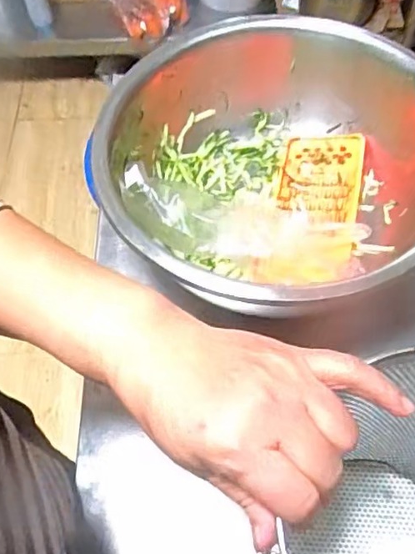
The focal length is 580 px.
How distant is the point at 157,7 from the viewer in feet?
5.539

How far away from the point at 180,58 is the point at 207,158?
107 millimetres

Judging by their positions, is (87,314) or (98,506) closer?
(87,314)

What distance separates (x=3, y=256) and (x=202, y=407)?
13.9 centimetres

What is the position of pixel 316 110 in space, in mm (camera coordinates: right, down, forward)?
(122, -186, 655)

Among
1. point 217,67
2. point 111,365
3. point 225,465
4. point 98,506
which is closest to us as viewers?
point 225,465

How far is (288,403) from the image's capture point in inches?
10.06

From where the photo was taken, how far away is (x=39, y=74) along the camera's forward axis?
1937 mm

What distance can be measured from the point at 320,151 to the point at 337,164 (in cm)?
2.9

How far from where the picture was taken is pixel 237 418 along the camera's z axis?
25.0 cm

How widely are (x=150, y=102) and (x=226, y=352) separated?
0.390 meters

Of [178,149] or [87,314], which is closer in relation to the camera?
[87,314]

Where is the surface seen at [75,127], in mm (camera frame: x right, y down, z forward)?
(-418, -473, 1869)

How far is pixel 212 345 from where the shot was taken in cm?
28.4

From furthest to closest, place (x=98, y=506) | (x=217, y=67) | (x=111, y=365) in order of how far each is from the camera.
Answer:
(x=217, y=67) → (x=98, y=506) → (x=111, y=365)

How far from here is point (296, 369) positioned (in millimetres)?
272

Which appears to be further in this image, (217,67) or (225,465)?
(217,67)

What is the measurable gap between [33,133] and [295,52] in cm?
147.1

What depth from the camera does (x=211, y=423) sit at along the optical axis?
250 millimetres

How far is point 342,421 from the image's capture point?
26.0 centimetres

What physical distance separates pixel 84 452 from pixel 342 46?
0.478 m

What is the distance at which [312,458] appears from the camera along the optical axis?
251 mm

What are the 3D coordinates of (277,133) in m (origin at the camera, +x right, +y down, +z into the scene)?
(0.081, -0.165, 0.670)
